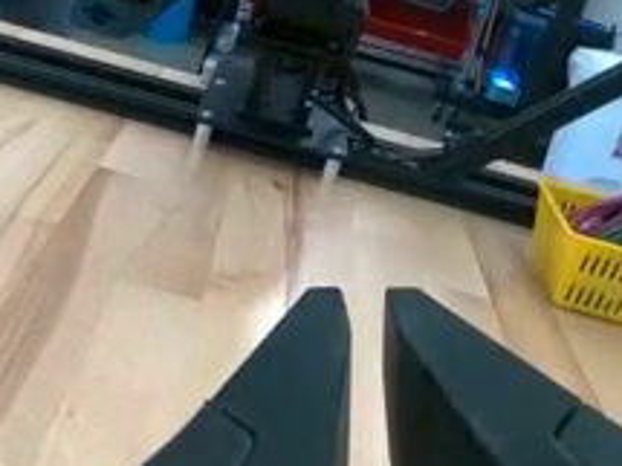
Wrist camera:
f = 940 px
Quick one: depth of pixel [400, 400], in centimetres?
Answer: approx. 9.6 centimetres
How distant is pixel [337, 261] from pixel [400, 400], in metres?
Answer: approx. 0.523 metres
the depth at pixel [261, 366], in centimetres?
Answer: approx. 8.4 centimetres
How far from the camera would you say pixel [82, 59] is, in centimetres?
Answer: approx. 82.1 centimetres
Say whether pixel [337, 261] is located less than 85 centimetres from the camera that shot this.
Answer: yes
